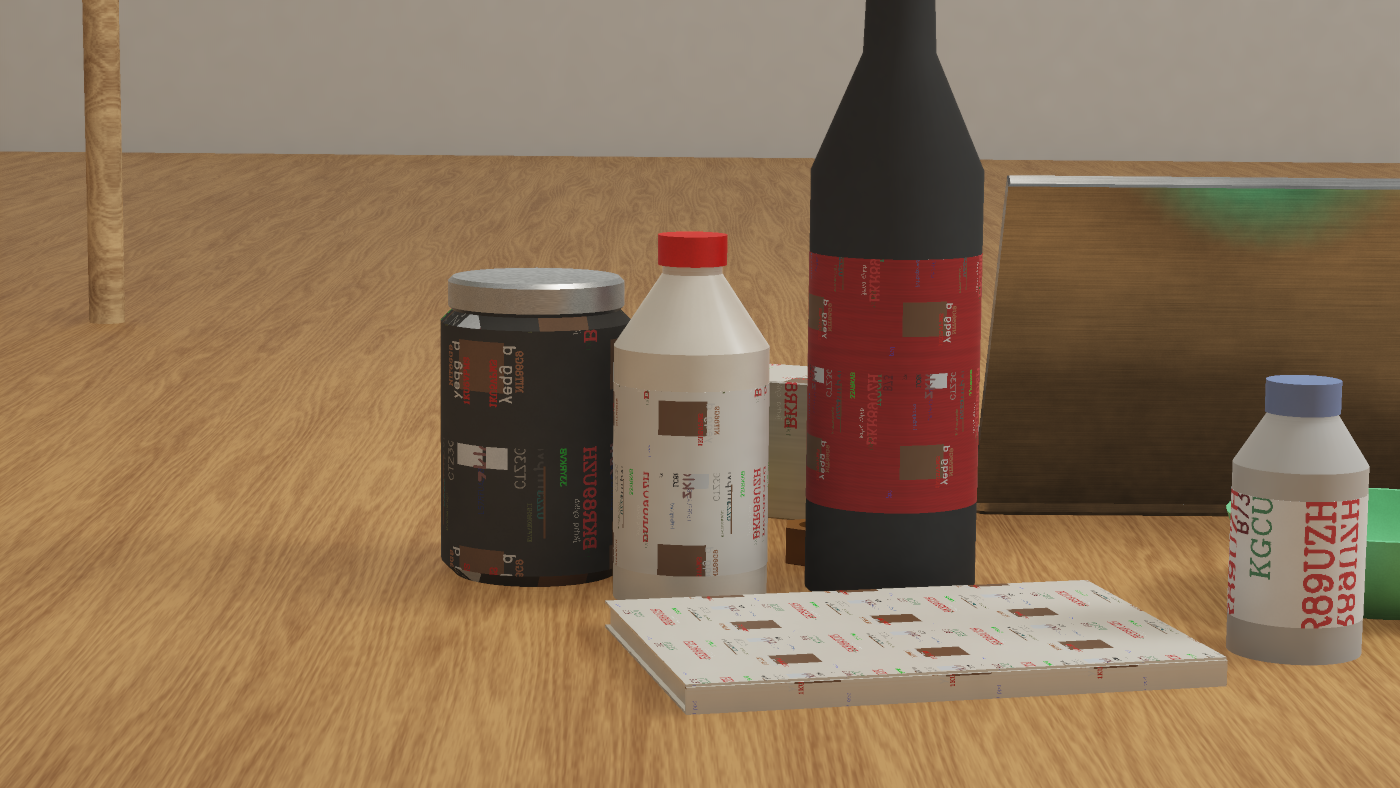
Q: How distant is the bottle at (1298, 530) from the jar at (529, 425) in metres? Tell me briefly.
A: 0.34 m
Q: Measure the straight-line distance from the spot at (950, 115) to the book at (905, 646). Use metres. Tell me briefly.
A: Approximately 0.25 m.
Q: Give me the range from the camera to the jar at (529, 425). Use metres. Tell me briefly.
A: 1.22 m from the camera.
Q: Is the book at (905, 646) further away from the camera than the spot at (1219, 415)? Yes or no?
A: no
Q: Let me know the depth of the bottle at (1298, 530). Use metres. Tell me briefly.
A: 1.10 m or so.
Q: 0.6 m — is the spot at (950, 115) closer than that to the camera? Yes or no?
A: no
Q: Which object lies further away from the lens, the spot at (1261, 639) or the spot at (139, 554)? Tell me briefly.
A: The spot at (139, 554) is further away.
